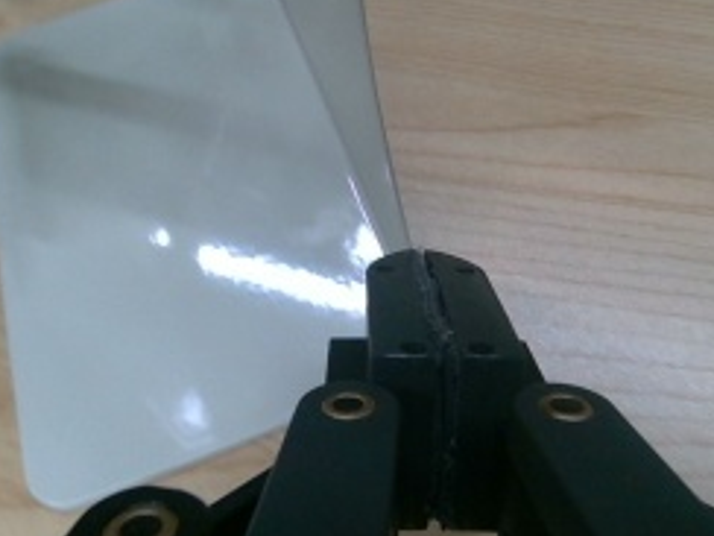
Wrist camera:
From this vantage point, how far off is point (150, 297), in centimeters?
~14.3cm
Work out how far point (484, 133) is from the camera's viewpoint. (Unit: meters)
~0.152m
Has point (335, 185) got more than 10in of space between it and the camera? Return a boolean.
False
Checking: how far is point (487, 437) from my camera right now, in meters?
~0.078m
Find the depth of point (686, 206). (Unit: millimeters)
~136mm
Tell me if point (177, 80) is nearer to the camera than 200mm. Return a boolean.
True
